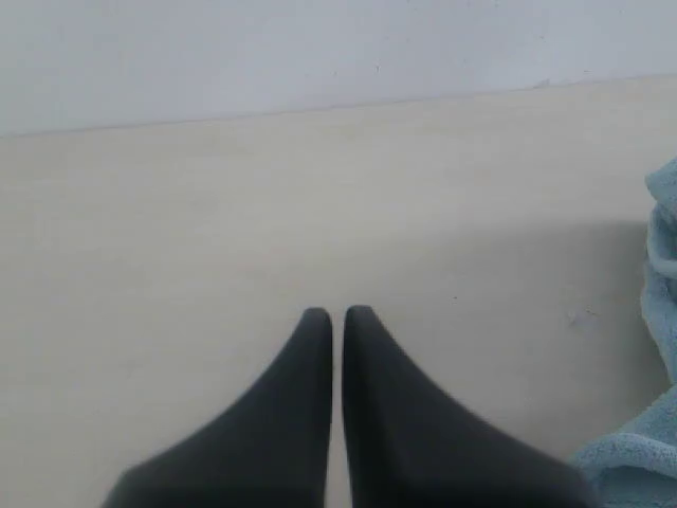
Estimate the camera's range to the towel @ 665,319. 30.3cm
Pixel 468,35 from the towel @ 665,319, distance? 44.7cm
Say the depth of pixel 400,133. 60.1cm
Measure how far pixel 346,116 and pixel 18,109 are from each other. 38.9cm
